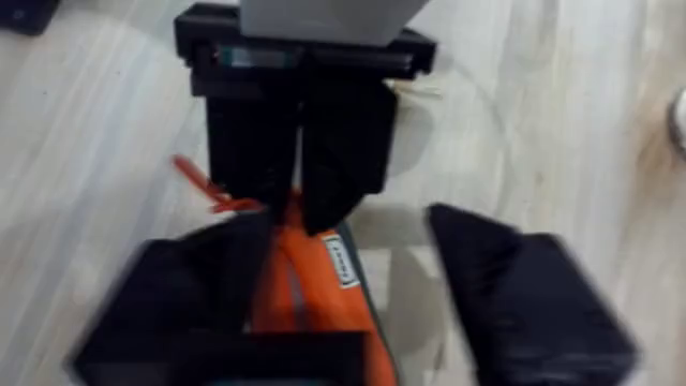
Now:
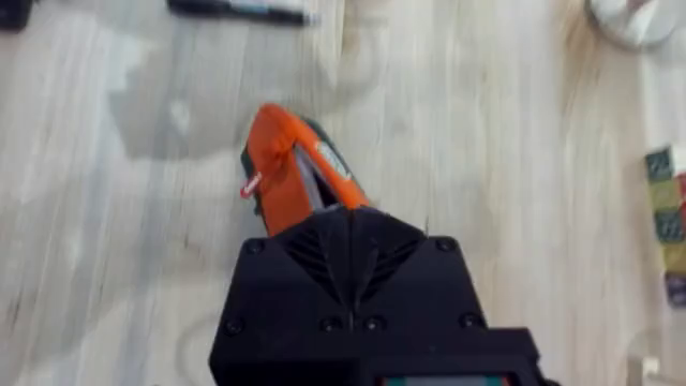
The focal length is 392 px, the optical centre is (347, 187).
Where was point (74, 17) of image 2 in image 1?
[97, 32]
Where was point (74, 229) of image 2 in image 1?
[35, 274]
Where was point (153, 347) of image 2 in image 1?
out of view
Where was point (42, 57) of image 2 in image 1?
[51, 69]
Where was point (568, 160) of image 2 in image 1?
[623, 297]
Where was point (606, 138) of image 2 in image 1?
[671, 279]
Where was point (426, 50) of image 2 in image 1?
[478, 138]
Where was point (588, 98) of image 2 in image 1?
[657, 226]
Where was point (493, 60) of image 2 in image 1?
[553, 163]
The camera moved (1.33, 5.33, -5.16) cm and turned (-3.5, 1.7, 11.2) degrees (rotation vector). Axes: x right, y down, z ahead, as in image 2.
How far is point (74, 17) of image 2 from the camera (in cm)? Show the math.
Same point in image 1: (97, 32)
Lens distortion: small
With the camera's turn undone = (97, 32) rotated by (3.5, -1.7, -11.2) degrees = (45, 56)
Disparity in y = 56 - 17 = 39 px
Pixels from centre = 56 - 187 = -131 px
Depth = (focal length * move down - pixels from centre * move ahead) / disparity = (392 * 5.33 - (-131) * (-5.16)) / 39 = (2089.36 - 675.96) / 39 = 1413.4 / 39 = 36.2 cm
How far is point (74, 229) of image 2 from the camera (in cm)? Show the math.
Same point in image 1: (35, 274)
Lens distortion: small
With the camera's turn undone = (35, 274) rotated by (3.5, -1.7, -11.2) degrees = (42, 311)
Disparity in y = 311 - 229 = 82 px
Pixels from centre = 311 - 187 = 124 px
Depth = (focal length * move down - pixels from centre * move ahead) / disparity = (392 * 5.33 - 124 * (-5.16)) / 82 = (2089.36 - (-639.84)) / 82 = 2729.2 / 82 = 33.3 cm
